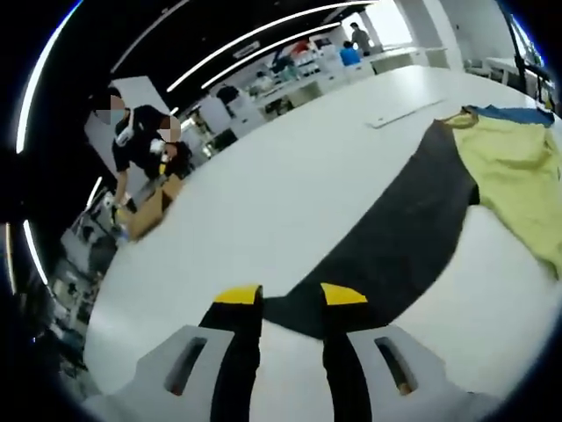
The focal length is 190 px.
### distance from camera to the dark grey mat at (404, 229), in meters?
The depth is 0.173 m.

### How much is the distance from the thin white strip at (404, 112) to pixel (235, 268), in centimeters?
Around 48.7 cm.

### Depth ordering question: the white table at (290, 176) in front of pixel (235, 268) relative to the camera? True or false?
false

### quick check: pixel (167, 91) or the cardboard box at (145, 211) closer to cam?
The cardboard box at (145, 211), by the look of it.

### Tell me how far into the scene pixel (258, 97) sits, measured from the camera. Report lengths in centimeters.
Somewhere near 447.8 cm.

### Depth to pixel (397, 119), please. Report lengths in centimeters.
The camera is 34.0 cm from pixel (397, 119).

